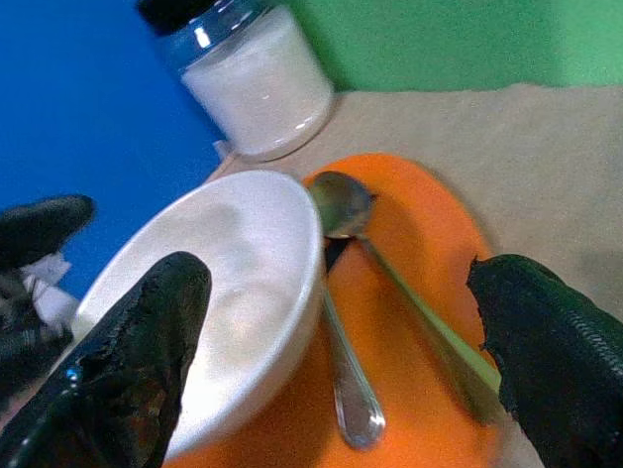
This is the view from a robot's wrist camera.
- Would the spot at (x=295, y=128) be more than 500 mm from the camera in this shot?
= no
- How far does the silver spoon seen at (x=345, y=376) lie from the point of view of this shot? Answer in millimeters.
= 195
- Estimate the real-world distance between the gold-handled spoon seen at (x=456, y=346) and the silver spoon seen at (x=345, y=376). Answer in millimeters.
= 54
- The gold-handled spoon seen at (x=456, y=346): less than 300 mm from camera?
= yes
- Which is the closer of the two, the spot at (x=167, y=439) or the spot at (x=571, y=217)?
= spot at (x=167, y=439)
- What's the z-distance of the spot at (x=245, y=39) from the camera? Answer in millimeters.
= 315
